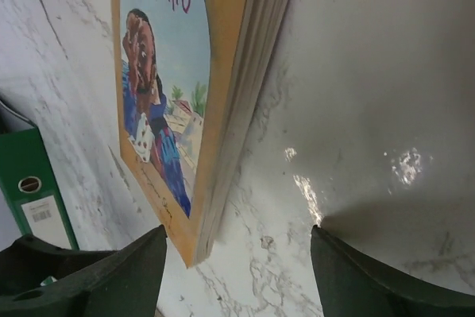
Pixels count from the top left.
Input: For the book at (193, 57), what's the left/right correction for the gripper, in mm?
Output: left 19 millimetres
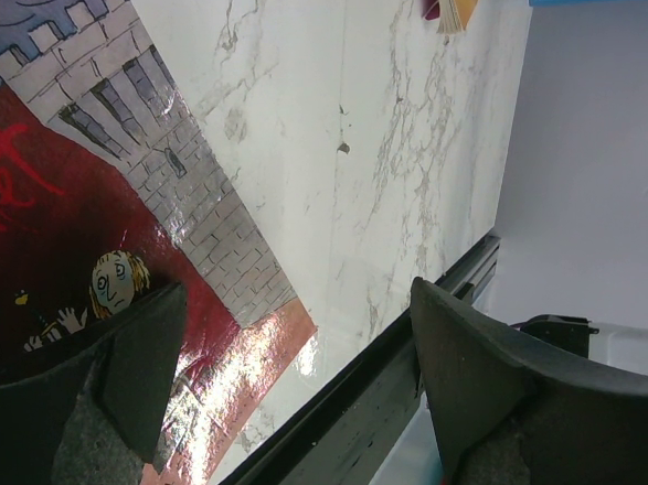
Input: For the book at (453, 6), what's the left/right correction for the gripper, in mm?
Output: right 98 millimetres
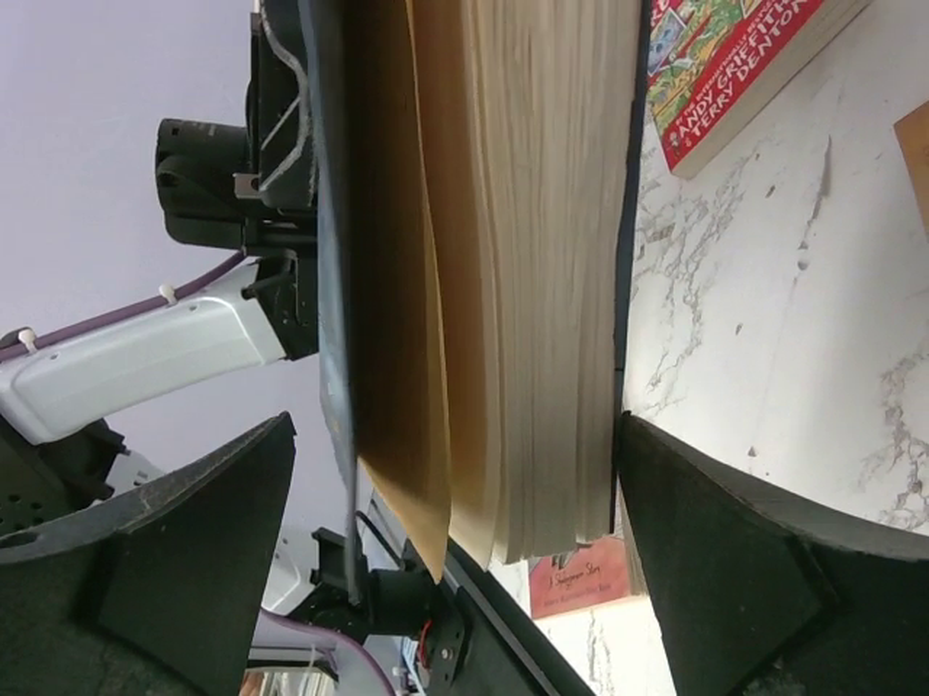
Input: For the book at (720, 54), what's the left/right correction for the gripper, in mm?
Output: right 165 millimetres
